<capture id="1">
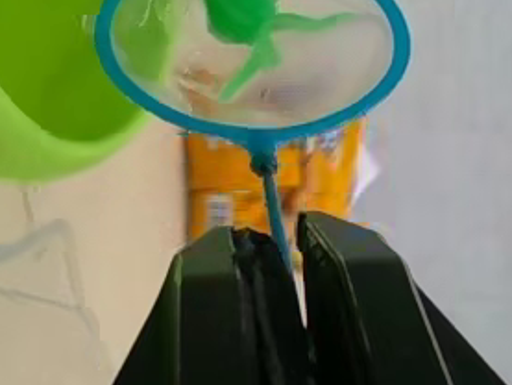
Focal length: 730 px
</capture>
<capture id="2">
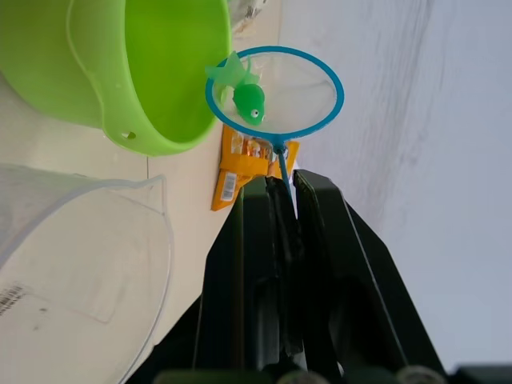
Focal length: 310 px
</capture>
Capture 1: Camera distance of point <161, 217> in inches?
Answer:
18.1 inches
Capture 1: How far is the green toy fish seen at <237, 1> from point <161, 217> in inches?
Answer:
11.2 inches
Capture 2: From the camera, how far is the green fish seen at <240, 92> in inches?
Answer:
6.7 inches
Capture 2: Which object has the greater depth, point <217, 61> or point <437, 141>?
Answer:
Point <437, 141>
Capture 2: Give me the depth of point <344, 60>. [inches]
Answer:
24.9 inches
